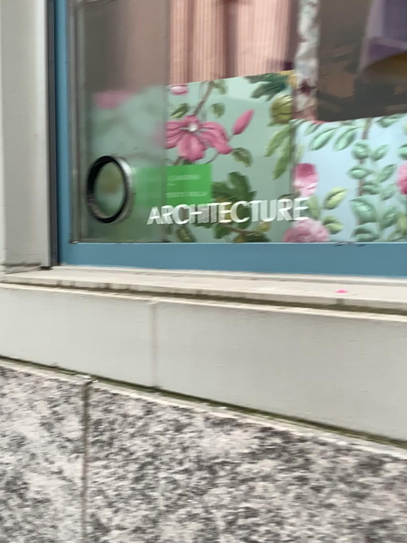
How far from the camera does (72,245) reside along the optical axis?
52.1 inches

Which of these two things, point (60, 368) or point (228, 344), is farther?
point (60, 368)

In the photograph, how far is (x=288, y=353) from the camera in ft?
2.61

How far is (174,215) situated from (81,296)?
0.27 m

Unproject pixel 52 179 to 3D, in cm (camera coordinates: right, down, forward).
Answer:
(-32, -19, 134)

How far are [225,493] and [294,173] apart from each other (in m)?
0.52

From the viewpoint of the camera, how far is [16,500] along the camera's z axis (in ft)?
3.75

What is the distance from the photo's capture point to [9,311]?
46.4 inches

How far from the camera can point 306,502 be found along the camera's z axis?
2.50 feet

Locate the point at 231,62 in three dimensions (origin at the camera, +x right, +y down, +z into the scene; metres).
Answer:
(0.06, -0.48, 1.48)

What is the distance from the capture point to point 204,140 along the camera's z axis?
4.25 feet

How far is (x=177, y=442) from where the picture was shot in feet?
2.92

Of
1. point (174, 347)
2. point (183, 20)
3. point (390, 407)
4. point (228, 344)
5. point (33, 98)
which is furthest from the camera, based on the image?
point (183, 20)

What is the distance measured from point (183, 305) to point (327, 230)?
0.26 m

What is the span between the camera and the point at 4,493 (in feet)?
3.83

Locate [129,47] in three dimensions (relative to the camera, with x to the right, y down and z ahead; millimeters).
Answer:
(-174, -527, 1523)

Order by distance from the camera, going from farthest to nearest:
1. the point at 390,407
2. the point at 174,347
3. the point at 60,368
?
the point at 60,368 > the point at 174,347 > the point at 390,407

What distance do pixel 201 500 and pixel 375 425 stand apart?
28 centimetres

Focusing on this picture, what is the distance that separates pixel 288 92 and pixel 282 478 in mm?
729

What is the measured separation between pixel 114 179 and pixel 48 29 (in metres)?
0.33

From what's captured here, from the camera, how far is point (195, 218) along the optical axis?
1205 millimetres

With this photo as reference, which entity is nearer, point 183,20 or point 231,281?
point 231,281

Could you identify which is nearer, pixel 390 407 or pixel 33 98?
pixel 390 407
